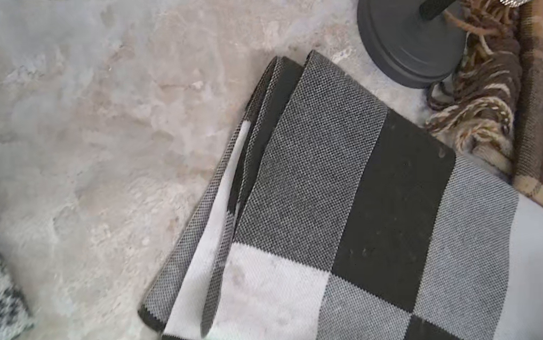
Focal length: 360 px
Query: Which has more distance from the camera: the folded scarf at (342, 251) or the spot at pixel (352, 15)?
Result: The spot at pixel (352, 15).
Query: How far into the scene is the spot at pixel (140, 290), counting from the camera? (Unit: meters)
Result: 0.225 m.
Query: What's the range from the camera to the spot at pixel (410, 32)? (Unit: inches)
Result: 14.2 in.
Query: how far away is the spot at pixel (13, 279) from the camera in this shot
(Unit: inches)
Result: 7.8 in.
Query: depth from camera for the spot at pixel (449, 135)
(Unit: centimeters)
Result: 36.6 cm.
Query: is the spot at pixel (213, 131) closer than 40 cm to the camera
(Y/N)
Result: Y.
